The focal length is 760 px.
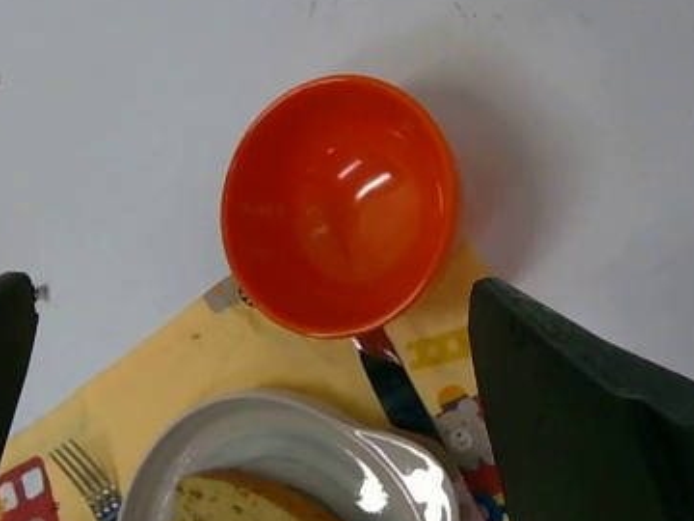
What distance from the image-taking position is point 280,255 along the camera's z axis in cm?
34.4

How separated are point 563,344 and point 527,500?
25 millimetres

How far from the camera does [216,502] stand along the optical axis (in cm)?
35.7

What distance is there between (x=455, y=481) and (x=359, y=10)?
0.230m

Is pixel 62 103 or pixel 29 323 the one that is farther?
pixel 62 103

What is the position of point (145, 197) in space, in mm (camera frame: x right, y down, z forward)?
(-120, -37, 441)

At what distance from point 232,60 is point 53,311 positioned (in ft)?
0.646

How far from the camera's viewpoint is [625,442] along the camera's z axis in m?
0.080

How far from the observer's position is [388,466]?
0.328 meters

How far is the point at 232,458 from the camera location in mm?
383

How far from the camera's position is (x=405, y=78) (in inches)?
14.45

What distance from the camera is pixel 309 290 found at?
0.336 metres

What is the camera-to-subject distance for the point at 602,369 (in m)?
0.098

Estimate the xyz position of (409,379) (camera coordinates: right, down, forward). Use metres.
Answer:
(0.027, 0.053, 0.350)

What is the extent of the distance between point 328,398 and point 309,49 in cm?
18.0

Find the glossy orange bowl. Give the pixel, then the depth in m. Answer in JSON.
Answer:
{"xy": [340, 203], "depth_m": 0.345}

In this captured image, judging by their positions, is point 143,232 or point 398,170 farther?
point 143,232

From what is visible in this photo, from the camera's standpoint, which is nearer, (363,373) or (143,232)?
(363,373)
